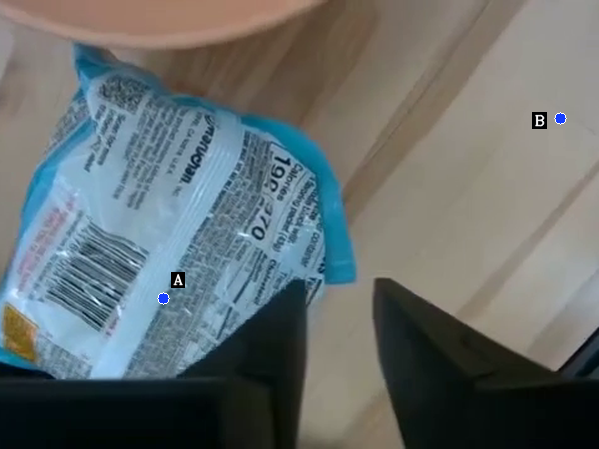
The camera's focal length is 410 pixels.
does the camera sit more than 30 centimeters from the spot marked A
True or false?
false
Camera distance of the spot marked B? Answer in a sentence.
The image puts the spot marked B at a depth of 16.4 centimeters.
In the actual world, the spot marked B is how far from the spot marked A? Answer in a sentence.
The spot marked B and the spot marked A sit about 16.9 centimeters from each other.
